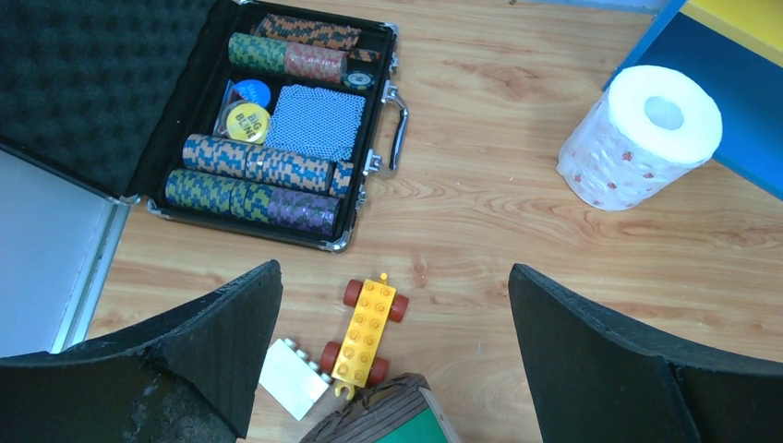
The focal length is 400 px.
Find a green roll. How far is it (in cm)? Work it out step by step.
Pixel: (257, 53)
Endpoints: (228, 47), (284, 58)
Span in pixels = sqrt((284 - 228)^2 + (58 - 47)^2) = 57 px
Physical span: about 6.8 cm
Depth = focal length * physical span / span in pixels = 400 * 6.8 / 57 = 47.7 cm
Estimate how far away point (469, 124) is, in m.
0.495
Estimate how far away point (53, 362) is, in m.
0.057
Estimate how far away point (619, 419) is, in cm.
8.0
